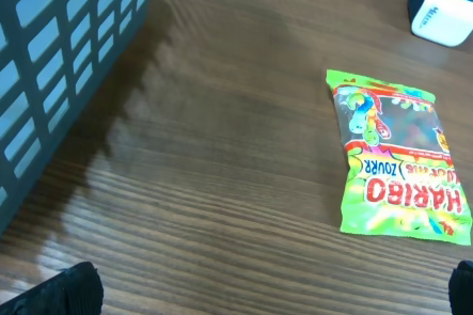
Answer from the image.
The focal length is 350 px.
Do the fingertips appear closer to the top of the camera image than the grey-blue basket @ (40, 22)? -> no
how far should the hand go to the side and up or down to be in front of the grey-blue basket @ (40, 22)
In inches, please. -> 4.7 in to the left and 2.3 in up
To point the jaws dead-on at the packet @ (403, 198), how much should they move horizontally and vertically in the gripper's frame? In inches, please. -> 4.5 in to the right and 4.0 in down
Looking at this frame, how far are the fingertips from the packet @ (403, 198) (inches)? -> 9.8 in
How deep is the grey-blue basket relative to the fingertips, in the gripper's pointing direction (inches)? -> 4.5 in
